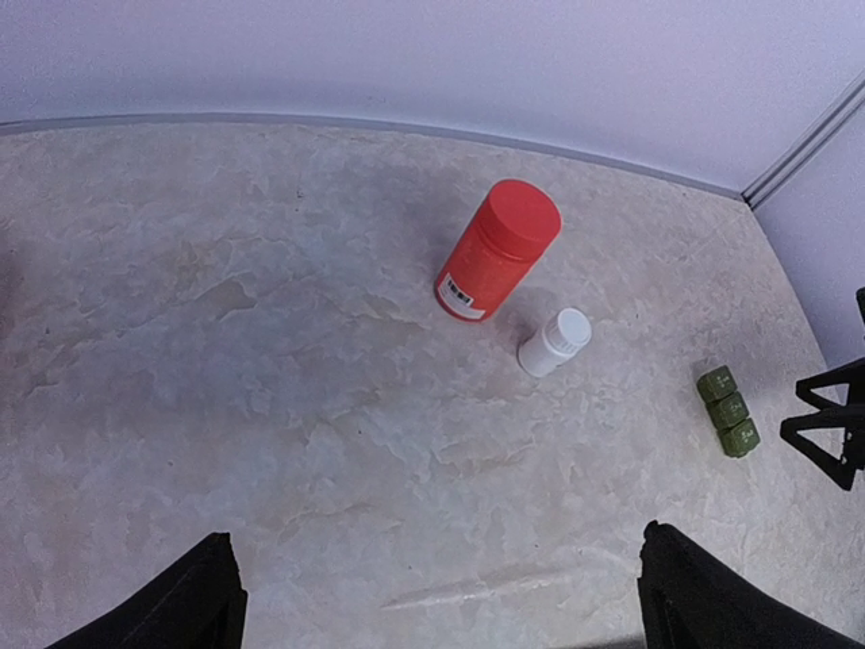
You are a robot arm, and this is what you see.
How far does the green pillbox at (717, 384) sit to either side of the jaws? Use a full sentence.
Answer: The horizontal offset in the image from the tool tip to the green pillbox at (717, 384) is 27.1 cm to the right.
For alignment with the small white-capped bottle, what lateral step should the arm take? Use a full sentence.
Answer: To line the gripper up with the small white-capped bottle, it needs to move 9.1 cm to the right.
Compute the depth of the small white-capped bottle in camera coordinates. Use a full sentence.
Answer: The small white-capped bottle has a depth from the camera of 32.1 cm.
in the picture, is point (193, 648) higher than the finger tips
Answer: No.
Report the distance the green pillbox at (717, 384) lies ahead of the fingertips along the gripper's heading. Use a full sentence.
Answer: In the gripper's forward direction, the gap from the tips to the green pillbox at (717, 384) measures 27.1 cm.
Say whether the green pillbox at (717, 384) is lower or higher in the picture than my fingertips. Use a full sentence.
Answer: In the picture, the green pillbox at (717, 384) appears higher than the fingertips.
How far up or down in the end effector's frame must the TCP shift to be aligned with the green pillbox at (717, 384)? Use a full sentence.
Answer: For the arm to point straight at the green pillbox at (717, 384), its up/down shift in the tool frame is 14.0 cm down.
